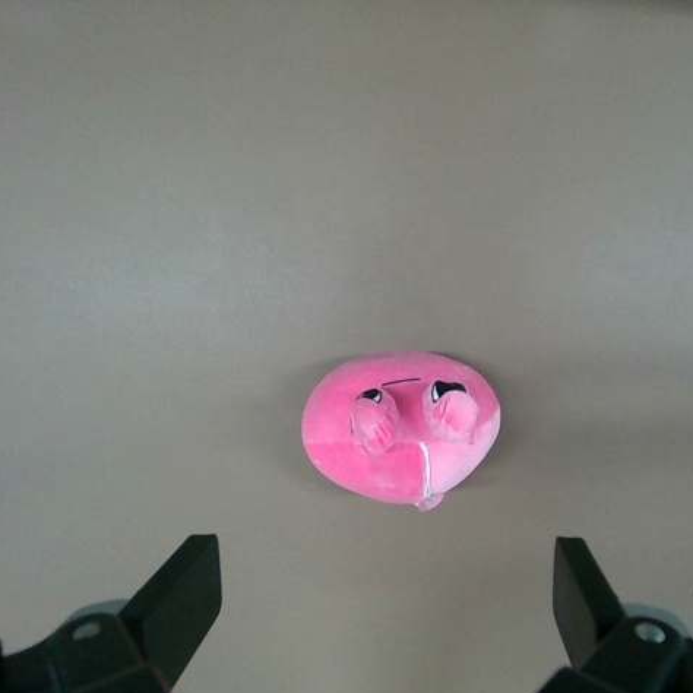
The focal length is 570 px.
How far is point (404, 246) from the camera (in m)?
0.614
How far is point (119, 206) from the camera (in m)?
0.592
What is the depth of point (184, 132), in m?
0.591
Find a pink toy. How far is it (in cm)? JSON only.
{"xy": [396, 424], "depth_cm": 45.0}
